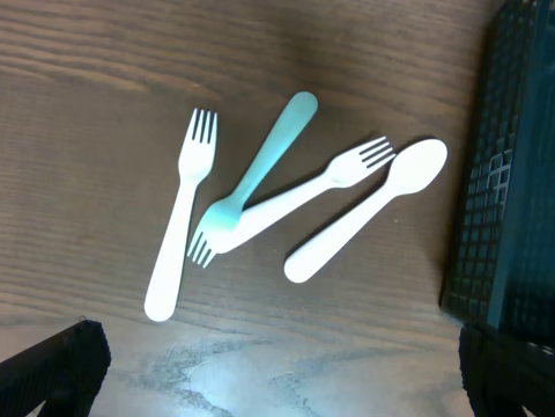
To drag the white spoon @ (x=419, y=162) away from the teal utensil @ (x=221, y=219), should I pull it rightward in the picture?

Yes.

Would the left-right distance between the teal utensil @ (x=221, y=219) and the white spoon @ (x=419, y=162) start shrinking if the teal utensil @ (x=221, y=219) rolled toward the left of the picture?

No.

